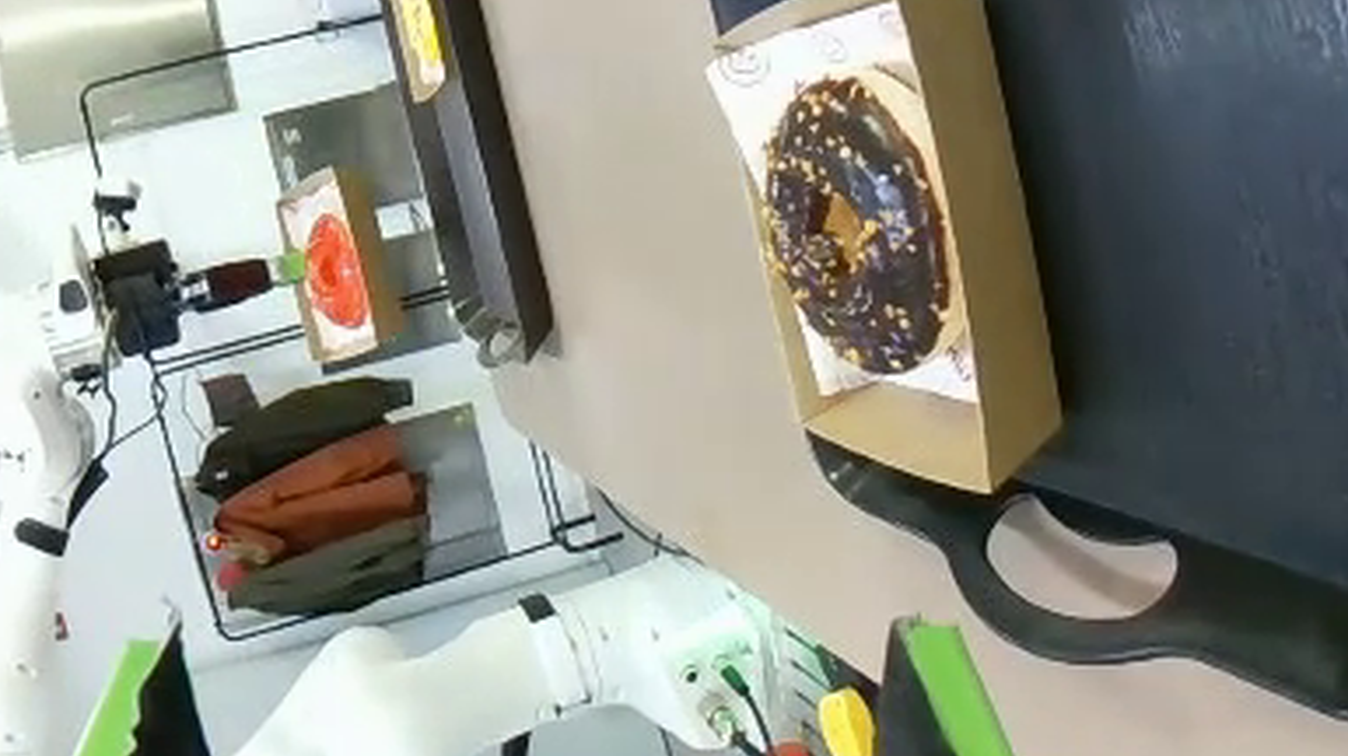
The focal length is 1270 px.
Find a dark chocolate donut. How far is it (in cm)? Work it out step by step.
Position in the image: (852, 215)
Endpoints: (801, 93), (910, 366)
Apparent size = sqrt((910 - 801)**2 + (366 - 93)**2) = 294 px
True size ~ 9.1 cm
Depth = focal length * true size / apparent size = 1270 * 9.1 / 294 = 39.3 cm
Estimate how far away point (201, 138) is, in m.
4.19
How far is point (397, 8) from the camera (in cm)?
104.6
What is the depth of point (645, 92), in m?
0.63
